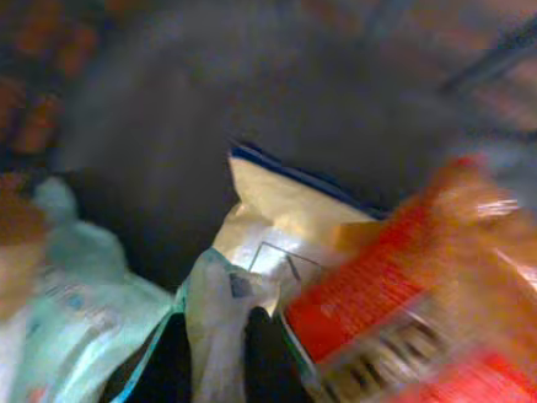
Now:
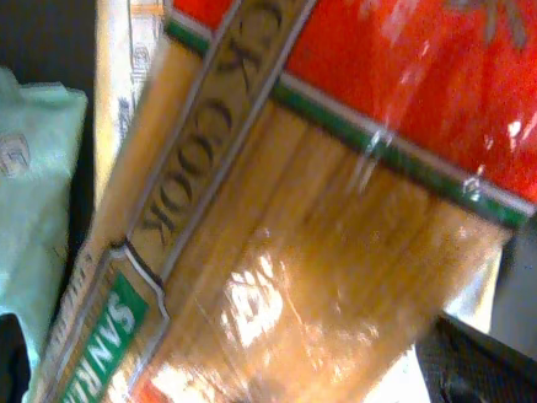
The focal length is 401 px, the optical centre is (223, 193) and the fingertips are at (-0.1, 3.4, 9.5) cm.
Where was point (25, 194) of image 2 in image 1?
[104, 355]
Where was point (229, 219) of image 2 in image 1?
out of view
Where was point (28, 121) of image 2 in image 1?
[125, 299]
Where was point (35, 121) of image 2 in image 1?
[130, 299]
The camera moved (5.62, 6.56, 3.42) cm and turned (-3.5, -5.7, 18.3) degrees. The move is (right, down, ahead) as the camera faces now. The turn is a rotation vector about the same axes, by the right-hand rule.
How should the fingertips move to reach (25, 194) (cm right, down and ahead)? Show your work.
In image 1: (104, 355)
Lens distortion: small
With the camera's turn undone = (104, 355) rotated by (3.5, 5.7, -18.3) degrees = (198, 347)
Parallax in x = 198 - 25 = 173 px
Pixels from centre = 198 - 223 = -25 px
Depth = (focal length * move right - pixels from centre * move ahead) / parallax = (401 * 5.62 - (-25) * 3.42) / 173 = (2253.62 - (-85.5)) / 173 = 2339.12 / 173 = 13.5 cm
Right of the camera = (x - centre x) * depth / focal length = (25 - 223) * 13.5 / 401 = -6.7 cm
Down from the camera = (y - centre y) * depth / focal length = (194 - 193) * 13.5 / 401 = 0.0 cm
Offset = (right, down, depth) - fingertips = (-6.7, 0.0, 13.5) - (-0.1, 3.4, 9.5) = (-6.6, -3.4, 4.0) cm
Between the fingers? no
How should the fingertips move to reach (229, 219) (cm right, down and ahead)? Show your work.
In image 1: out of view, so can't triangulate
Depth ≈ 7.6 cm
Right of the camera = (x - centre x) * depth / focal length = (229 - 223) * 7.6 / 401 = 0.1 cm
Down from the camera = (y - centre y) * depth / focal length = (219 - 193) * 7.6 / 401 = 0.5 cm
Offset = (right, down, depth) - fingertips = (0.1, 0.5, 7.6) - (-0.1, 3.4, 9.5) = (0.2, -2.9, -1.9) cm
Between the fingers? no
